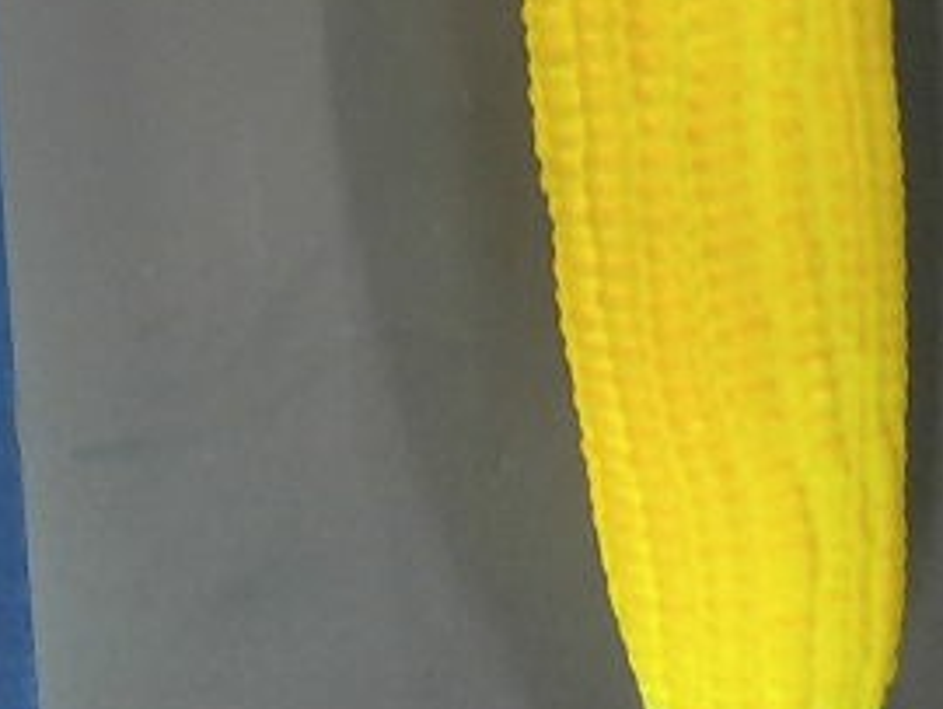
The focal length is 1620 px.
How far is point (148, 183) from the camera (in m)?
0.26
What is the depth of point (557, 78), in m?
0.23
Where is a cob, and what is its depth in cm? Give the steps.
Pixel: (721, 274)
Opposite edges: (556, 278), (908, 245)
Size in pixels = √((908 − 556)² + (278 − 245)²) = 354 px
Physical size ≈ 4.8 cm
Distance from the camera = focal length × physical size / size in pixels = 1620 × 4.8 / 354 = 22.0 cm
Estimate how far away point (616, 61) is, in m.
0.22
